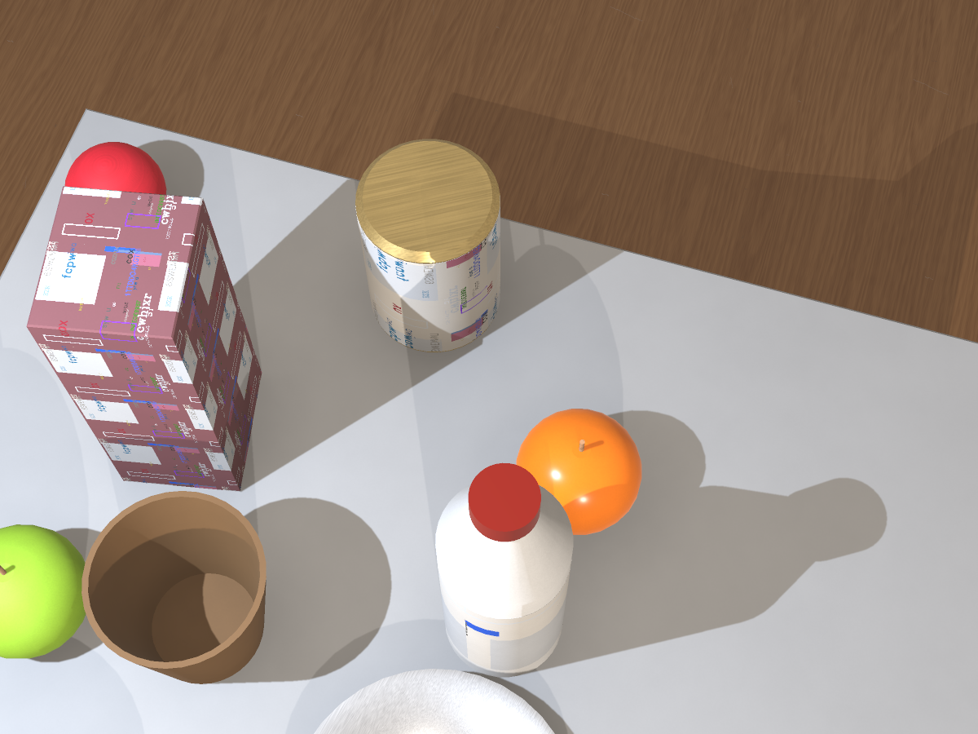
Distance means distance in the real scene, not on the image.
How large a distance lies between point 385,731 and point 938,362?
1.206 feet

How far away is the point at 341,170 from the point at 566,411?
941 mm

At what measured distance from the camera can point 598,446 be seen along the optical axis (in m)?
0.75

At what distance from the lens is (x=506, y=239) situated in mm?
875

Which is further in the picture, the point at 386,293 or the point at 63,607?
the point at 386,293

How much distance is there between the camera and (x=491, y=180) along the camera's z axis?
0.76m

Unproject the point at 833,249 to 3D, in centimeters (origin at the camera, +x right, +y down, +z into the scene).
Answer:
(37.2, -12.7, 161.4)

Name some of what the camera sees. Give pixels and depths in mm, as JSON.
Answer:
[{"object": "can", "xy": [431, 243], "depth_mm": 747}, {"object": "bottle", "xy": [504, 571], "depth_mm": 637}]

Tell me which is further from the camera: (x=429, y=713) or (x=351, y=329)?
(x=351, y=329)

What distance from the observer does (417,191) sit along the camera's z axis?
2.495 ft

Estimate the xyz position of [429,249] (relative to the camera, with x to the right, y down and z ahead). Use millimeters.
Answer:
(-29, -59, 746)

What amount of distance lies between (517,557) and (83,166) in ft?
1.20

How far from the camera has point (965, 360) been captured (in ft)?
2.75

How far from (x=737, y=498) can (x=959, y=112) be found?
1.03m

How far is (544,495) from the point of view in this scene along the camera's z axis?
2.157 ft

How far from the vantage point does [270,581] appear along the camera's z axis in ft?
2.58

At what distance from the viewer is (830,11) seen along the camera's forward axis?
1.75 meters

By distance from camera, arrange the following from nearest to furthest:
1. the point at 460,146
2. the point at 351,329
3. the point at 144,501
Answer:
the point at 144,501
the point at 460,146
the point at 351,329
